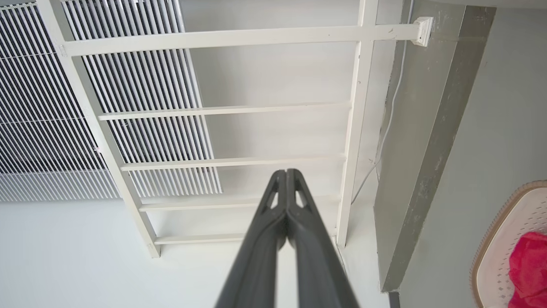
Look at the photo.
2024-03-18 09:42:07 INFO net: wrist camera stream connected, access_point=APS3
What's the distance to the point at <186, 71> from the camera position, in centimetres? 78.6
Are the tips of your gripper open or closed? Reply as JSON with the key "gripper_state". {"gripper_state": "closed"}
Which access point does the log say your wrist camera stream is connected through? Access point APS3
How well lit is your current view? The view is brightly lit, and the pale surfaces look somewhat washed out.
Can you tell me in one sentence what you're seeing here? Dark gripper fingers point towards a white frame with several bars, with dark and light slats on the left and a light basket holding something red at the right edge.
